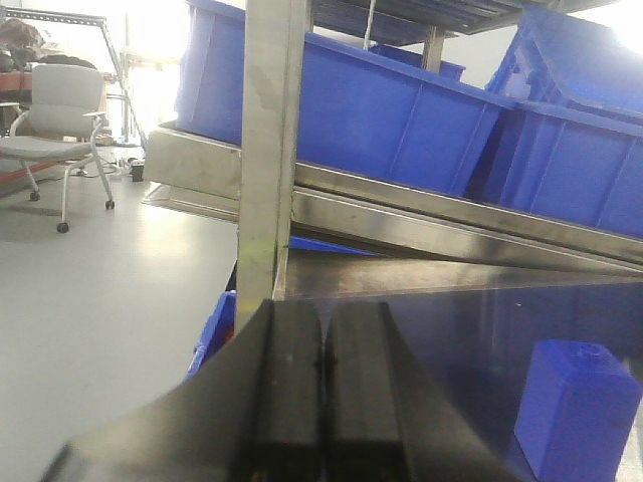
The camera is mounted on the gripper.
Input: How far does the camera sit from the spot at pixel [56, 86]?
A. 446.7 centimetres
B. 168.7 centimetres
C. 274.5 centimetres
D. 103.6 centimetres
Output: C. 274.5 centimetres
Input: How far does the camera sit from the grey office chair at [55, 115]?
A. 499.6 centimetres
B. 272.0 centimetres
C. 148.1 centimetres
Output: B. 272.0 centimetres
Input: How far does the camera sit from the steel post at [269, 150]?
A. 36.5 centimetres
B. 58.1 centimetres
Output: B. 58.1 centimetres
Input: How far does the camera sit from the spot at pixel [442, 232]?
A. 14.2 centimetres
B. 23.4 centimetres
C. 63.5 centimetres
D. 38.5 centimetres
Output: C. 63.5 centimetres
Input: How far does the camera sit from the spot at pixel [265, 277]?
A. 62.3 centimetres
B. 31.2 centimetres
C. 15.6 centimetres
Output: A. 62.3 centimetres
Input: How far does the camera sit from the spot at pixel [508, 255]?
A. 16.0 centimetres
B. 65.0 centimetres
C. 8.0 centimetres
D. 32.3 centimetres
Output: B. 65.0 centimetres
